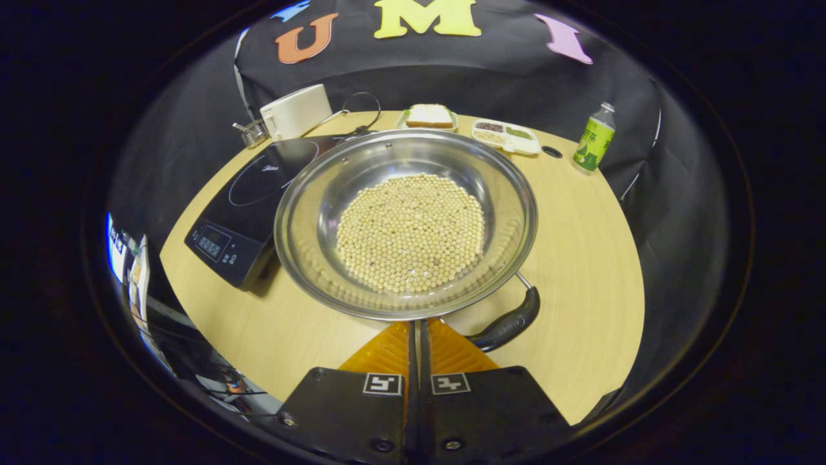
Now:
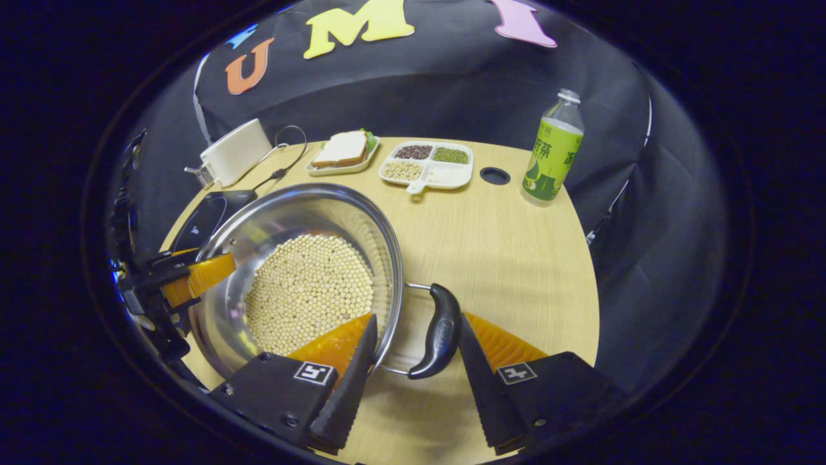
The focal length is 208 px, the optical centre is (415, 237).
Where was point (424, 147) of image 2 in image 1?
[496, 125]
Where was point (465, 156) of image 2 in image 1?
[529, 135]
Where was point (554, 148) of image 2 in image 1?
[598, 136]
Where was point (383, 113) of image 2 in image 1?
[449, 96]
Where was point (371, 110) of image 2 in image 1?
[438, 91]
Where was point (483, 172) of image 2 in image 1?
[543, 148]
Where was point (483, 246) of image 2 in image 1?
[560, 192]
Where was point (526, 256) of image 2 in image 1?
[586, 202]
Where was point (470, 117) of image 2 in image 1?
[521, 108]
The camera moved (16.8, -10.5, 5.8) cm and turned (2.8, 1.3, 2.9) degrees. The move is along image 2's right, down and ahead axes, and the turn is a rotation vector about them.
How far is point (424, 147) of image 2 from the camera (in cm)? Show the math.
Match in image 1: (496, 125)
Lens distortion: too large to triangulate
Estimated depth: about 40.2 cm
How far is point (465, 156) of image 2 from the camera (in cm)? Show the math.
Match in image 1: (529, 135)
Lens distortion: too large to triangulate
Estimated depth: about 37.2 cm
